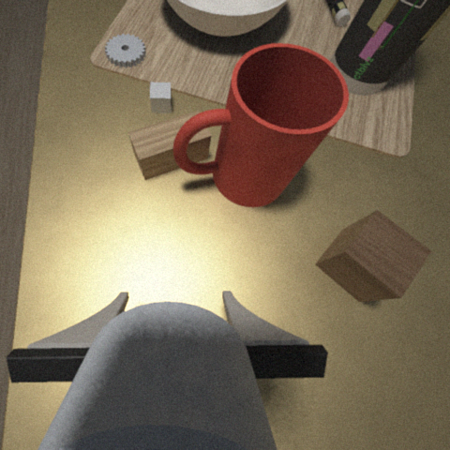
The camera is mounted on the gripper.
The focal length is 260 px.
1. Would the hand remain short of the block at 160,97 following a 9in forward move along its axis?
no
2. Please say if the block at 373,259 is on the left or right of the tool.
right
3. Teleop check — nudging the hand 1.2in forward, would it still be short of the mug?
no
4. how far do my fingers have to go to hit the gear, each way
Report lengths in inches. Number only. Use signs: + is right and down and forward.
(-2.3, -7.6, +6.8)
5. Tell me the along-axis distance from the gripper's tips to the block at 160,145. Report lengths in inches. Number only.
3.0
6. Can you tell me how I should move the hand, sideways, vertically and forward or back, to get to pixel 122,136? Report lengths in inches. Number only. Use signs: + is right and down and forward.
(-2.2, -4.1, +4.8)
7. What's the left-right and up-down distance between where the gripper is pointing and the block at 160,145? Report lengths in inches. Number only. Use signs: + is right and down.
(-0.6, -3.6)
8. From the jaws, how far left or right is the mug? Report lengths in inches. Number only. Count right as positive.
+1.9
